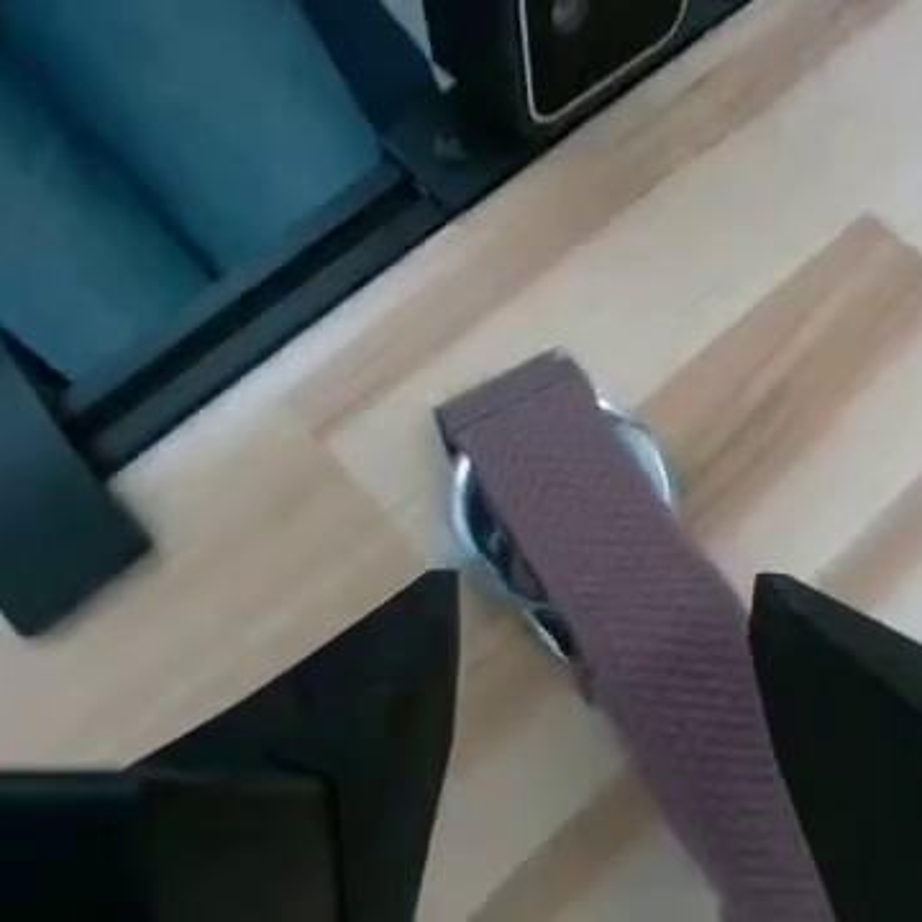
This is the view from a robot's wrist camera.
[request] If the black frame rail seen at (221, 306) were packed so it is in the same image column as the brown woven strap seen at (603, 577), would that mean pushing it left?
[reply] No.
[request] If the picture were reflected across its vertical centre line, is the brown woven strap seen at (603, 577) then to the right or left of the black frame rail seen at (221, 306)?
[reply] Left.
